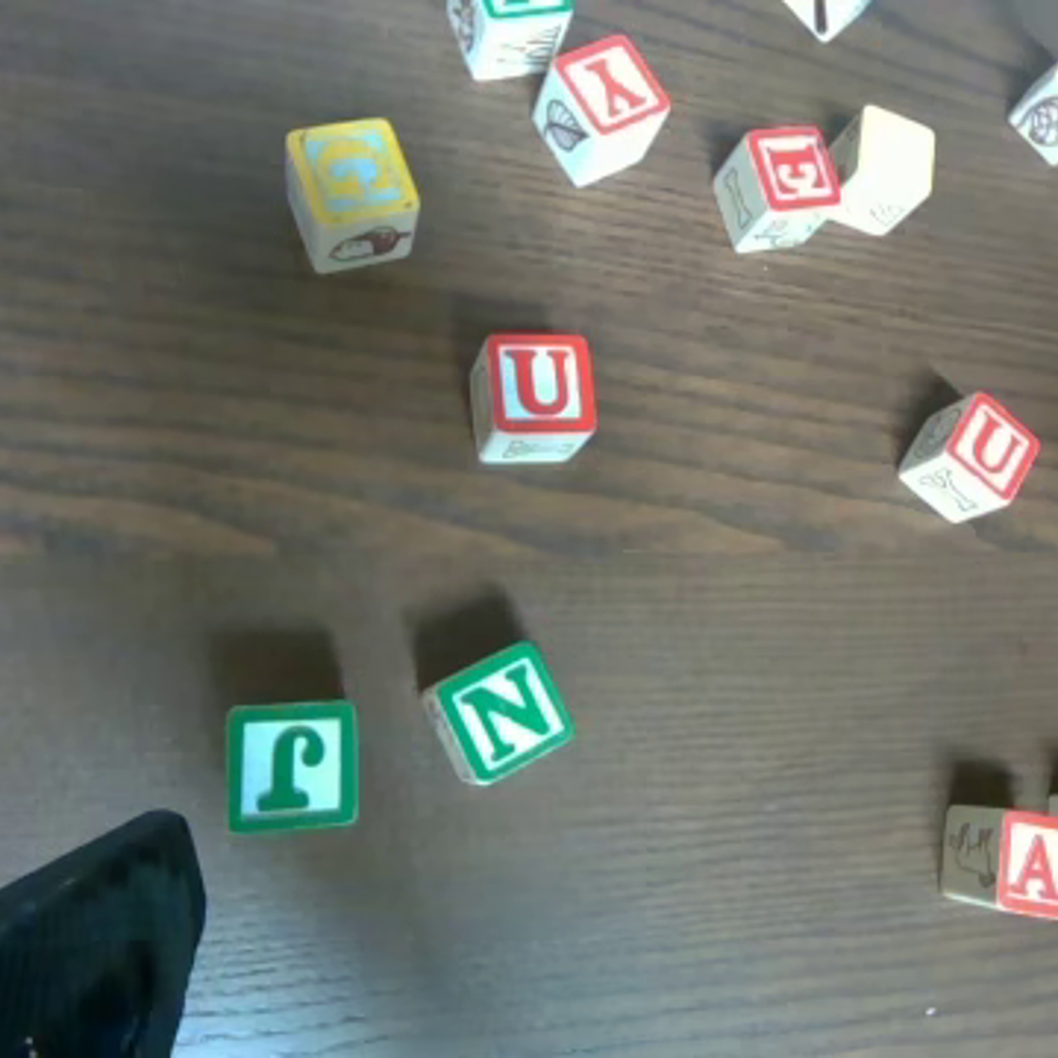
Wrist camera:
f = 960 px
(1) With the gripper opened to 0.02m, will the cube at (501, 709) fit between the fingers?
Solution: no
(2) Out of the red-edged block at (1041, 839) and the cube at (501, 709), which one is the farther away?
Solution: red-edged block
